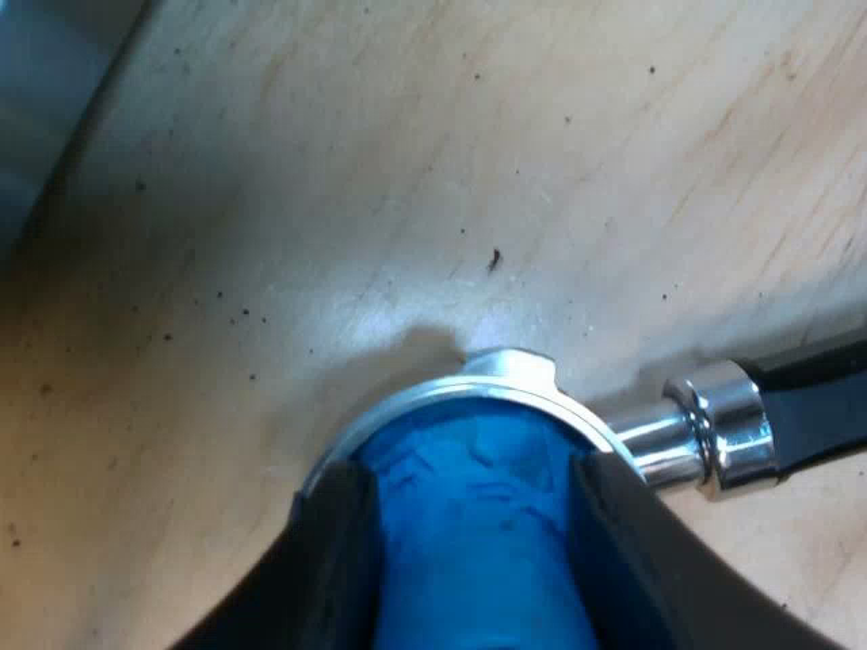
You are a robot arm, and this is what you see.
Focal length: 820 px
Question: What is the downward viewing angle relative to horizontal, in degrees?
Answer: 80

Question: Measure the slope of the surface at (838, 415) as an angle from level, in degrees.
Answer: 3

